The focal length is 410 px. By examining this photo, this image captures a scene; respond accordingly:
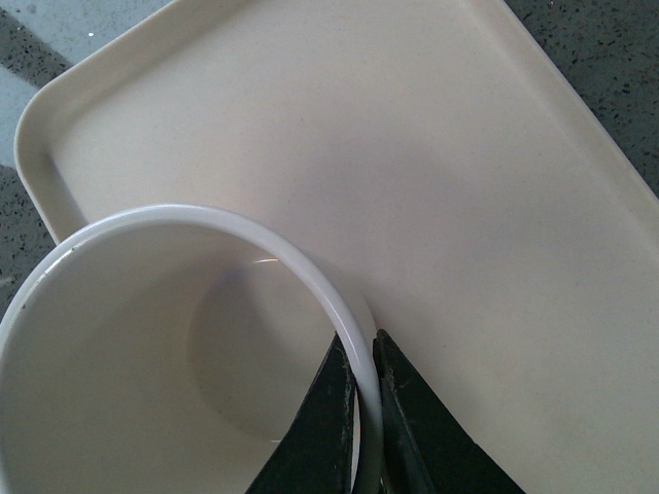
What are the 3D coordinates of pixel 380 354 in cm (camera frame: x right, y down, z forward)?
(1.1, 2.2, 8.8)

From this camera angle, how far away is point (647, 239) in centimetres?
17.0

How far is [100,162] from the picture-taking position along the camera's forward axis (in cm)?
18.9

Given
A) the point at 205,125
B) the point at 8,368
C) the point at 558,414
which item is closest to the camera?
the point at 8,368

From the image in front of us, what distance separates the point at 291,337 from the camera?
17.4 cm

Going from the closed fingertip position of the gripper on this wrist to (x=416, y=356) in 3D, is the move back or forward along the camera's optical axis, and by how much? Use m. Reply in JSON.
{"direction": "forward", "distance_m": 0.071}

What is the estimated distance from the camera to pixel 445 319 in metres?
0.17

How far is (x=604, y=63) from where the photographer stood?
7.17 inches

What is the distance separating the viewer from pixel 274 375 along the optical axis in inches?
6.77

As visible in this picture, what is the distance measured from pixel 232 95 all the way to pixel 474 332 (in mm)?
151

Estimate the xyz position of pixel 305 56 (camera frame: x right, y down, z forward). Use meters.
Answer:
(-0.011, -0.091, 0.189)

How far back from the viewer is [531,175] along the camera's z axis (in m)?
0.18

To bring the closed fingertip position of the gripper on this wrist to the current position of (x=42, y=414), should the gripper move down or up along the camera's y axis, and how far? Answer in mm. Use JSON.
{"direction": "down", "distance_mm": 17}

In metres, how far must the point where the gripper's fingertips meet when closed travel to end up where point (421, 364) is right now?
0.08

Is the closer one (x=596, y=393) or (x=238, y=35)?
(x=596, y=393)

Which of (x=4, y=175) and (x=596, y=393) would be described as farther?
(x=4, y=175)

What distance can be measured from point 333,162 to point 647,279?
0.465 feet

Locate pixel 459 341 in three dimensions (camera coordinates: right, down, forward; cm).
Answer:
(5.5, 3.8, 17.2)

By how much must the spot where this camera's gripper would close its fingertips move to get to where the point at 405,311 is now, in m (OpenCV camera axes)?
(0.024, 0.003, 0.074)

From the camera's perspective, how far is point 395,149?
0.18 meters

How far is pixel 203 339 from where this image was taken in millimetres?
175

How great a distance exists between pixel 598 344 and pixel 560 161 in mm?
79

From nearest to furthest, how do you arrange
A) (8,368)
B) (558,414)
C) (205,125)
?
1. (8,368)
2. (558,414)
3. (205,125)

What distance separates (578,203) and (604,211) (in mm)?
12

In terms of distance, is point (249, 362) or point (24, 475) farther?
point (249, 362)

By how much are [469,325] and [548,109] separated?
10.1cm

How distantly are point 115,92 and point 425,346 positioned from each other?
183 mm
